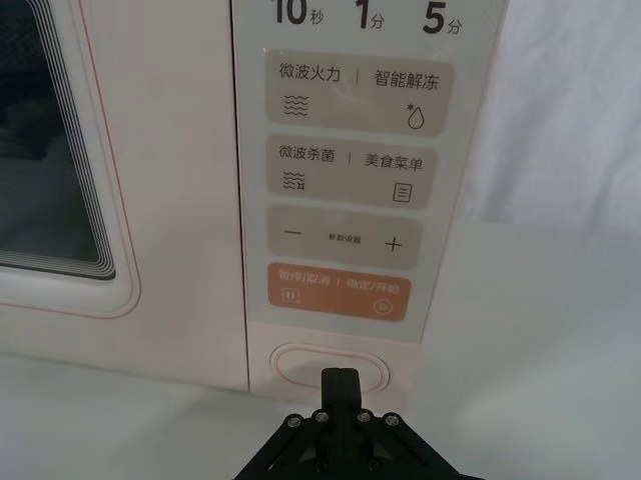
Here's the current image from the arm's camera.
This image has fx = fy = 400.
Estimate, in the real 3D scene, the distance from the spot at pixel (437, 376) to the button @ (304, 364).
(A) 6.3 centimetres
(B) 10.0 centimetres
B
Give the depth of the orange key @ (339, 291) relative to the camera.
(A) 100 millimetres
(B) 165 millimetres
B
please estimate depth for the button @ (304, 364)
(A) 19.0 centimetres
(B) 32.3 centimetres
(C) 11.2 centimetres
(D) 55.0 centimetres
A
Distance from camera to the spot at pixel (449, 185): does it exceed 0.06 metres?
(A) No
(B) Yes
B
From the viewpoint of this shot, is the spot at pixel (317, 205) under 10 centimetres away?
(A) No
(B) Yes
A
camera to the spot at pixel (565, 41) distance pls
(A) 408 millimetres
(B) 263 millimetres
A
